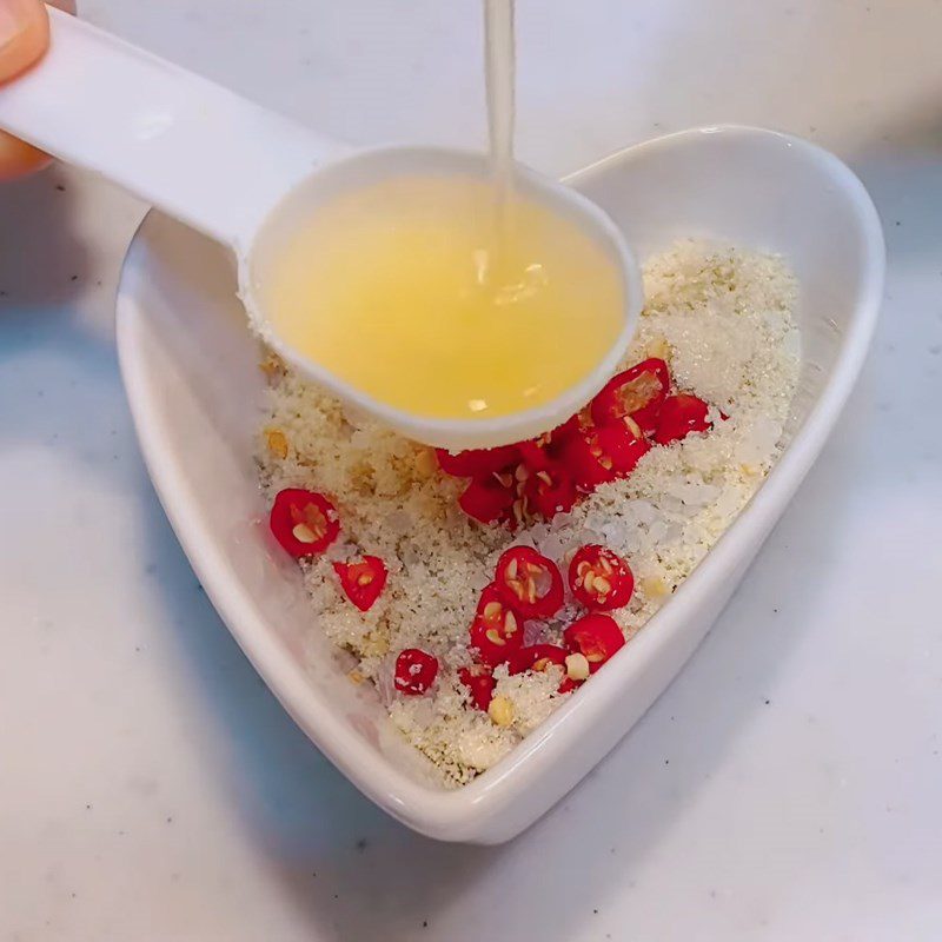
In the real world, the longest dimension of the yellow liquid in spoon is about 4.3cm.
The coarse salt mixture has a width of 7.0cm.
The true width of the white ceramic dish at column 265, row 586 is 9.0cm.
